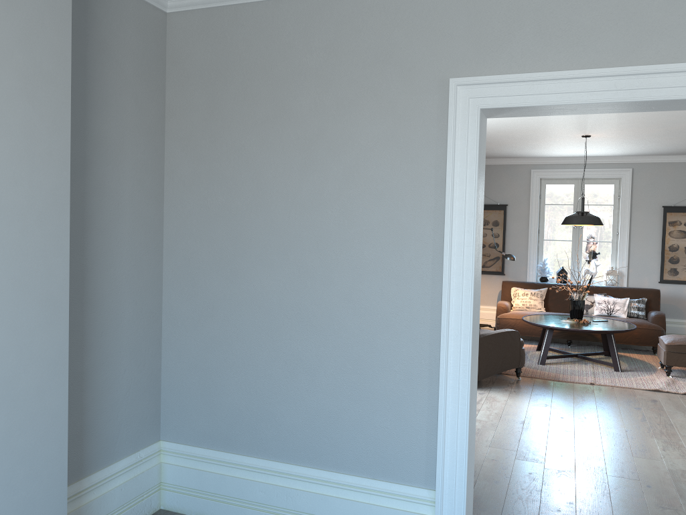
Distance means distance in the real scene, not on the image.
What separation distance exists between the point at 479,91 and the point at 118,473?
8.13 feet

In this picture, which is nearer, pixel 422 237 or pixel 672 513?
pixel 422 237

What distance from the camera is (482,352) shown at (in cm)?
589

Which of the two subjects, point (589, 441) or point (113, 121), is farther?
point (589, 441)

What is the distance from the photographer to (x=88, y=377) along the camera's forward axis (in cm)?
274

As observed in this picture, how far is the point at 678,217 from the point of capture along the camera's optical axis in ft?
28.3

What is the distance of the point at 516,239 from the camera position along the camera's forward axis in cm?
950

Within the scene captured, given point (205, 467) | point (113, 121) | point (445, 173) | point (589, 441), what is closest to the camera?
point (445, 173)

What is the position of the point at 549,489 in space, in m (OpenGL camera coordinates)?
(1.24, -1.42, -3.58)

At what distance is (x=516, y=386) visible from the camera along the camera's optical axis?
5.99 metres

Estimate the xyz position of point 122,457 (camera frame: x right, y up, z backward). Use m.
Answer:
(-1.10, -1.02, -2.97)

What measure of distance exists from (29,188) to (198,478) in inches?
70.0

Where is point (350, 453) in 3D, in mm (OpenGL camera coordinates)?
(37, -958, -2849)

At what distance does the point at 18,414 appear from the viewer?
207cm

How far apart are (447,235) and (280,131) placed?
99 cm

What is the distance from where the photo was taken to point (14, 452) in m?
2.06

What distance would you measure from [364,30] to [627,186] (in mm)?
7400

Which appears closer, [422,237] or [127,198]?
[422,237]

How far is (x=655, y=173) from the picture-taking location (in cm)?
877

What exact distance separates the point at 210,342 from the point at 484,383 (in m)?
3.74

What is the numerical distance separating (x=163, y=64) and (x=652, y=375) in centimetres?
606

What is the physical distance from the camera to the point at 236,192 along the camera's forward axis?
3.03m

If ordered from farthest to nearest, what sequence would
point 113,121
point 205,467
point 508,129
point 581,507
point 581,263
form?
1. point 581,263
2. point 508,129
3. point 581,507
4. point 205,467
5. point 113,121
